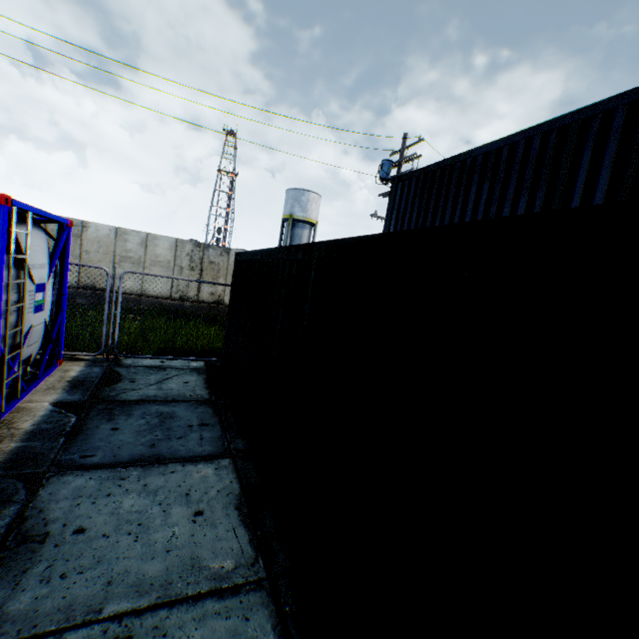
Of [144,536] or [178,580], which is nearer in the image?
[178,580]

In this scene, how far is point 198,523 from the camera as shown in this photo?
126 inches

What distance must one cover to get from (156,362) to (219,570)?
6.14 metres

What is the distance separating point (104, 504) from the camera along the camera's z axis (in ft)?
10.7

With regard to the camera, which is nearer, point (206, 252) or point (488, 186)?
point (488, 186)

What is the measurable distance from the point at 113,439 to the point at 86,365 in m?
3.45

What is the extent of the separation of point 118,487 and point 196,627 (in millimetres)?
1851

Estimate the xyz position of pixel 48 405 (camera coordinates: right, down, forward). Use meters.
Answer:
(-4.26, 1.36, 5.02)

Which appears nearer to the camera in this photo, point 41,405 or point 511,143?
point 41,405

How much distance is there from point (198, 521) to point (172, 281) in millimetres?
14014

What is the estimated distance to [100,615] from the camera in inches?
89.3

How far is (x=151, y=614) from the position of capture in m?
2.33

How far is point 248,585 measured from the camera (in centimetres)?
266

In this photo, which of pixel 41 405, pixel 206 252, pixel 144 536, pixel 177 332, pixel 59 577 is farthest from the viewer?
pixel 206 252

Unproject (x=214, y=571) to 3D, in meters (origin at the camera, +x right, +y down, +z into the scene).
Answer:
(-0.90, 2.16, 2.73)

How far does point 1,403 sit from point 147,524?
311 cm

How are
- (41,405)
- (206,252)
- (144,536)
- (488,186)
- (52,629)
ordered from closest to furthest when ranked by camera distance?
(52,629)
(144,536)
(41,405)
(488,186)
(206,252)

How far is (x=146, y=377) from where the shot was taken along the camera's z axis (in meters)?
6.82

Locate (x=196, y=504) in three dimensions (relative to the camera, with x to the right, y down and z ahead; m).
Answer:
(-1.34, 2.01, 3.46)

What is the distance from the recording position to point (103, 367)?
699 cm

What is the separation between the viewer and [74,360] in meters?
7.13

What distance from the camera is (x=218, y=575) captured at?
2.71 metres

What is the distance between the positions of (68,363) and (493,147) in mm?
10012
